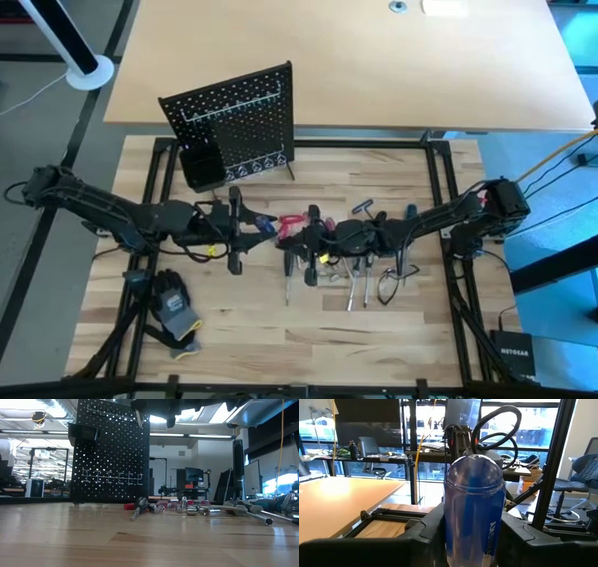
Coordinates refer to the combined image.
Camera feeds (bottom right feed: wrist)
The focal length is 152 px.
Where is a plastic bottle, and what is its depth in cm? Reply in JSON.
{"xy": [475, 502], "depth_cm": 6.8}
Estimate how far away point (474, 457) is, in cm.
7.4
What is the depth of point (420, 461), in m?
1.010
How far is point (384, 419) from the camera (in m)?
3.202
